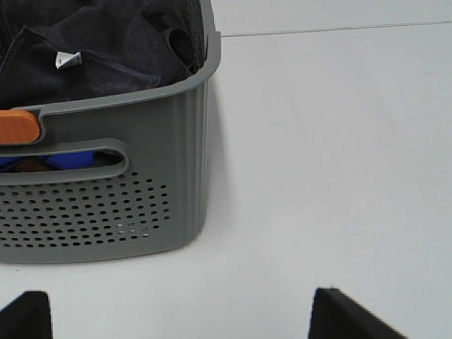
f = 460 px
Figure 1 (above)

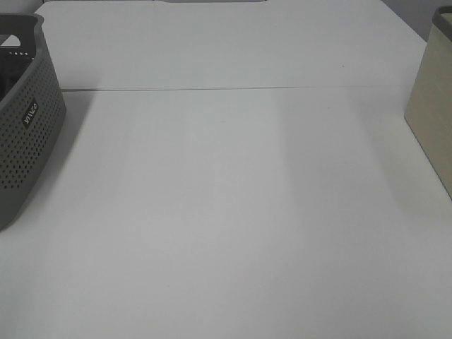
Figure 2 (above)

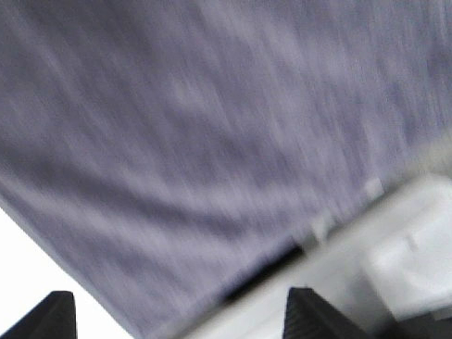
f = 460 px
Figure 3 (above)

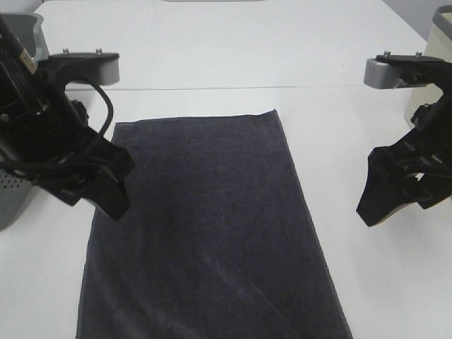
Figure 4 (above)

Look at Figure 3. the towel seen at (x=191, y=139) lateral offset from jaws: right by 0.9 cm
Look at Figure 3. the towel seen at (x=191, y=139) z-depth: 27.3 cm
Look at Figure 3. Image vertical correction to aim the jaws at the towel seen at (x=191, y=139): up
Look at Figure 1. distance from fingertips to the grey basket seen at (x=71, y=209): 26.7 cm
